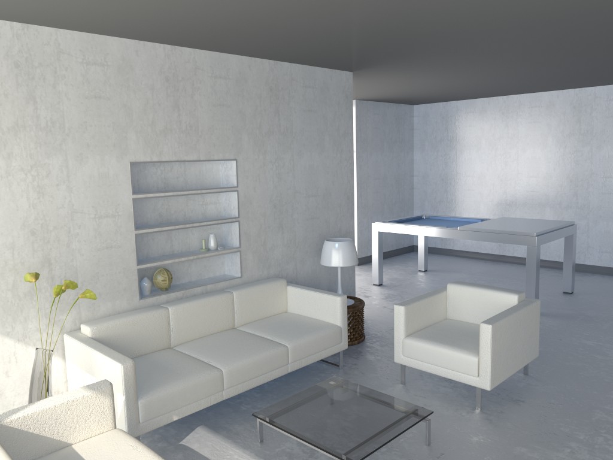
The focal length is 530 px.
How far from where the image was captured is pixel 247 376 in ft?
11.4

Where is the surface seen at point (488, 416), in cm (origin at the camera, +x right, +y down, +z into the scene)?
(117, 119, 340)

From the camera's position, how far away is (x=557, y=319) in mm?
5320

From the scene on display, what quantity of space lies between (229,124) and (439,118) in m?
5.28

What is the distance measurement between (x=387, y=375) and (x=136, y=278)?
2008 millimetres

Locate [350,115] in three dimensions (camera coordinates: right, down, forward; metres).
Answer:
(0.44, -1.14, 5.30)

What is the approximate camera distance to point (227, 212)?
14.7 feet

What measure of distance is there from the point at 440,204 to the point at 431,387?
5.36 metres

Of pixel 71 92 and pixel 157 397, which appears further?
pixel 71 92

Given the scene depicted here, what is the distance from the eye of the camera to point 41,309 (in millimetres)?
3337

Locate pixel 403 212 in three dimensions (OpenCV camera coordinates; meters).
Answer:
(1.64, -0.30, 8.96)

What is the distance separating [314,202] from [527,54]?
2258mm

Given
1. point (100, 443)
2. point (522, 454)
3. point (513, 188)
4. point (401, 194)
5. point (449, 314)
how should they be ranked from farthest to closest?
point (401, 194), point (513, 188), point (449, 314), point (522, 454), point (100, 443)

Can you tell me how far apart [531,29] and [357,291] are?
3780 millimetres

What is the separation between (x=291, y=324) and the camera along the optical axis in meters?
4.14

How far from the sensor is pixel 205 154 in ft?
13.5

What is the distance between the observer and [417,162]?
9.02 m

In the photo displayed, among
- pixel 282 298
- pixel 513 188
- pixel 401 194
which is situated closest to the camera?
pixel 282 298

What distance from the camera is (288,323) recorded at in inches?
165

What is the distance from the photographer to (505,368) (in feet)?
11.6

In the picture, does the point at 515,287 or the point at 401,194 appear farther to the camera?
the point at 401,194

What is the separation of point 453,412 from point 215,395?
154 centimetres

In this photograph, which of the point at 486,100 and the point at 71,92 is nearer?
the point at 71,92
